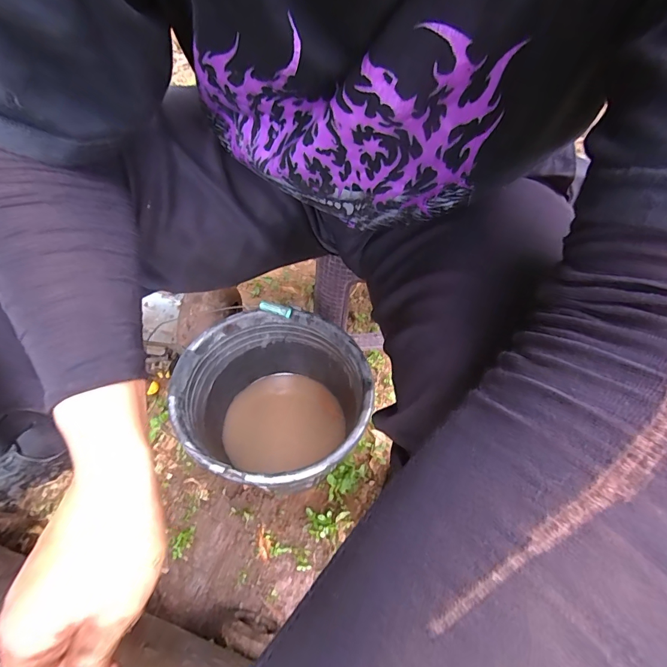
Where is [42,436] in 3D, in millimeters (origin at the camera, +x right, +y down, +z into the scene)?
(-425, 150, 576)

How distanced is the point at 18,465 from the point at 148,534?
20.65 inches

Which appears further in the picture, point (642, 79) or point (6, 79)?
point (6, 79)

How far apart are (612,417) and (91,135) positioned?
309mm

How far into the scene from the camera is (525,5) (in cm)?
16.8

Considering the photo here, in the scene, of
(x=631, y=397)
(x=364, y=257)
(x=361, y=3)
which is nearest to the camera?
(x=631, y=397)

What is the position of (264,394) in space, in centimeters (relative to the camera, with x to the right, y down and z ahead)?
(-12.1, 10.7, 69.8)

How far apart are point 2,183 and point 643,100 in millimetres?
321

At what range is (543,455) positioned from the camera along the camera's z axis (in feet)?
0.33

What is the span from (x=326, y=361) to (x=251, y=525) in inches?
11.31

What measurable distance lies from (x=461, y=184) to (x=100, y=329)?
263 mm

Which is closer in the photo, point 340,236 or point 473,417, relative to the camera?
point 473,417

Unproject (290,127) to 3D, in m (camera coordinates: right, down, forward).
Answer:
(-0.032, -0.153, 0.294)

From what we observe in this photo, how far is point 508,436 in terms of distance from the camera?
11.4 cm

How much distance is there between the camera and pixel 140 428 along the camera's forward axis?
257mm

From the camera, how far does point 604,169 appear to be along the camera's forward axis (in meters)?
0.14

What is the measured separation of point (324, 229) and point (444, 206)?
0.663 feet

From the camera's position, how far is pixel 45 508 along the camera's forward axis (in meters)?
0.64

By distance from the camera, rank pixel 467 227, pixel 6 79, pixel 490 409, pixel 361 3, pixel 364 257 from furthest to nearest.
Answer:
1. pixel 364 257
2. pixel 467 227
3. pixel 6 79
4. pixel 361 3
5. pixel 490 409

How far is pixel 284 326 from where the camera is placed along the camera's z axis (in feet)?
2.08

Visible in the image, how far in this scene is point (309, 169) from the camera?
0.924 ft

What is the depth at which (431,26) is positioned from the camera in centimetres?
18.1

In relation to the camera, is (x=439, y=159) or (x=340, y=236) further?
(x=340, y=236)
